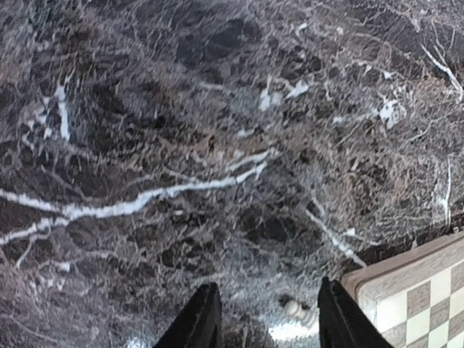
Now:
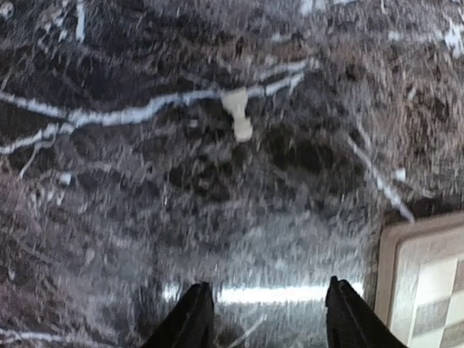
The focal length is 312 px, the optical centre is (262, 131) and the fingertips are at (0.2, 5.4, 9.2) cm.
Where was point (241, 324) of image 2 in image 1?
out of view
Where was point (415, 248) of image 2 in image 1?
[371, 288]
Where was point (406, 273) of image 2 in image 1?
[366, 308]
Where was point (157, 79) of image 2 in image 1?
[143, 176]
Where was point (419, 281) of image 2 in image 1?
[378, 313]
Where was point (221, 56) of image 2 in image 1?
[196, 153]
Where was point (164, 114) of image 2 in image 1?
[152, 205]
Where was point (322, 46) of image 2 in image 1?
[280, 137]
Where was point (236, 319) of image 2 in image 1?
out of view
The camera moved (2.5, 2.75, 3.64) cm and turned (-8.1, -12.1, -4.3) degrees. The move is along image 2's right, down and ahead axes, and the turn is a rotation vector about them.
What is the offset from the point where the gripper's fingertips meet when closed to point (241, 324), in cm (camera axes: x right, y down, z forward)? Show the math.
In image 1: out of view, so can't triangulate
Depth: about 18.8 cm
Right of the camera: about -1.5 cm
Down from the camera: about 13.4 cm
From the fingertips = (right, down, depth) - fingertips = (-1.5, 13.4, 18.8) - (0.2, 5.4, 9.2) = (-1.7, 8.0, 9.6) cm
Would the fingertips close on that exact spot? no
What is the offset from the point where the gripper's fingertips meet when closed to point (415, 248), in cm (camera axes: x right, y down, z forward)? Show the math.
In image 1: (371, 288)
Lens distortion: too large to triangulate
Depth: about 17.2 cm
Right of the camera: about 9.7 cm
Down from the camera: about 7.4 cm
From the fingertips = (right, down, depth) - fingertips = (9.7, 7.4, 17.2) - (0.2, 5.4, 9.2) = (9.5, 2.0, 8.0) cm
Would the fingertips close on that exact spot? no
